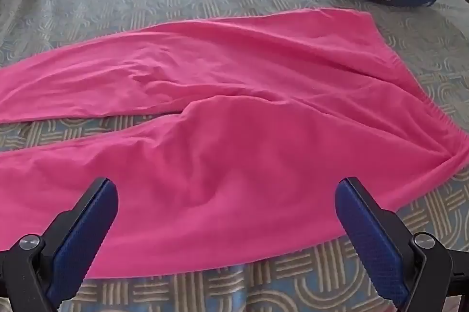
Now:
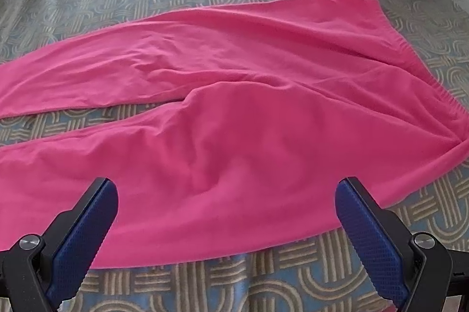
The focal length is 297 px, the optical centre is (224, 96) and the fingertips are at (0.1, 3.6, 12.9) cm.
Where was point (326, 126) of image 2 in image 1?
[321, 141]
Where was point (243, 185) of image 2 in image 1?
[240, 197]
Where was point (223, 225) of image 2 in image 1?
[221, 237]
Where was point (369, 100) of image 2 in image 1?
[363, 116]
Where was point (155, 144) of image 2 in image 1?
[152, 156]
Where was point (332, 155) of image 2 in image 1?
[327, 169]
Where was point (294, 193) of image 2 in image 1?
[290, 205]
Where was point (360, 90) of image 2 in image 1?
[354, 106]
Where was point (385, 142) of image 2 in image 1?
[378, 156]
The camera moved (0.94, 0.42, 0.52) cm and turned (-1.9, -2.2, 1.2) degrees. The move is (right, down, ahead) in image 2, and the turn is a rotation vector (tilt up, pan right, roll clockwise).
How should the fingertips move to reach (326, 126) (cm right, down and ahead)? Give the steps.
Match in image 1: (321, 141)
Lens distortion: small
Corrected for the turn = (321, 141) rotated by (1.9, 2.2, -1.2) degrees = (334, 129)
Parallax in x = 334 - 326 = 8 px, too small to triangulate
Depth by eye: about 27.1 cm
Right of the camera: about 9.7 cm
Down from the camera: about 2.9 cm
From the fingertips = (right, down, depth) - fingertips = (9.7, 2.9, 27.1) - (0.1, 3.6, 12.9) = (9.6, -0.7, 14.2) cm
Between the fingers? no
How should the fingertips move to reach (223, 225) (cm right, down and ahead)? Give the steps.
Match in image 1: (221, 237)
Lens distortion: large, but it mostly cancels out here
Corrected for the turn = (221, 237) rotated by (1.9, 2.2, -1.2) degrees = (235, 225)
Parallax in x = 235 - 223 = 12 px
Pixels from centre = 235 - 224 = 11 px
Depth = (focal length * move right - pixels from centre * move ahead) / parallax = (297 * 0.94 - 11 * 0.52) / 12 = (279.18 - 5.72) / 12 = 273.46 / 12 = 22.8 cm
Right of the camera: about -0.1 cm
Down from the camera: about 10.7 cm
From the fingertips = (right, down, depth) - fingertips = (-0.1, 10.7, 22.8) - (0.1, 3.6, 12.9) = (-0.2, 7.1, 9.9) cm
Between the fingers? no
